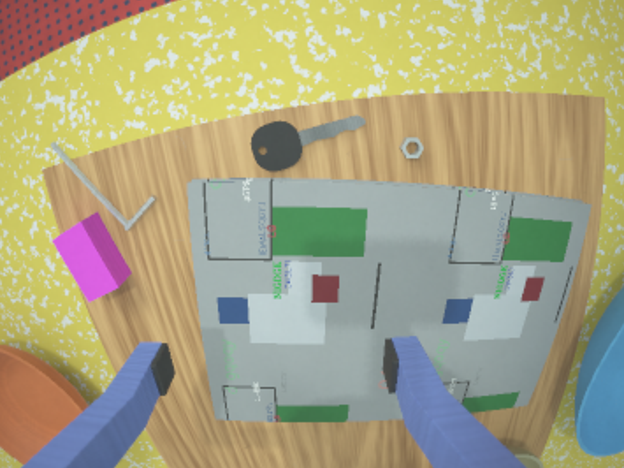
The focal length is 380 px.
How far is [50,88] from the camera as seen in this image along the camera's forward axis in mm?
159

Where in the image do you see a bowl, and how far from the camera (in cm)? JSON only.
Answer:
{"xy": [16, 398], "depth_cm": 21.9}

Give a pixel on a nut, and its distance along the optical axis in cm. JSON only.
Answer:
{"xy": [417, 150], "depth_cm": 17.5}

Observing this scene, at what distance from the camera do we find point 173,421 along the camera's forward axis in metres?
0.228

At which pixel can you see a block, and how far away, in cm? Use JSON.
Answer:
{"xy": [92, 257], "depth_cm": 17.0}

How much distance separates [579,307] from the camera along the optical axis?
21.0 centimetres

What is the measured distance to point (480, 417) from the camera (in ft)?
0.776

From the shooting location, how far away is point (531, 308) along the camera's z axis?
0.197 meters

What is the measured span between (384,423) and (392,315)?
93mm

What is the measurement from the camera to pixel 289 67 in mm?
164

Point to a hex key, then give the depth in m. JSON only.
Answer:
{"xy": [101, 197], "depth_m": 0.176}

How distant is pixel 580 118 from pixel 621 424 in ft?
0.814

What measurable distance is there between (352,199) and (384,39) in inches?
3.08

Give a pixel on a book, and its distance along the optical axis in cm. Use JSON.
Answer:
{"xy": [368, 280], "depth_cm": 18.8}

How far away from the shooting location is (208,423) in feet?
0.751

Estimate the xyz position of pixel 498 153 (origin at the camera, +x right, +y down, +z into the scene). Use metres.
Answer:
(0.096, -0.043, 0.178)

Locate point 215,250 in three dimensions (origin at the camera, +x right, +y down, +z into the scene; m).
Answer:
(-0.047, 0.008, 0.181)

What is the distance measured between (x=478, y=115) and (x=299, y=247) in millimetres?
111

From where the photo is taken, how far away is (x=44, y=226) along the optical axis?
0.183 meters
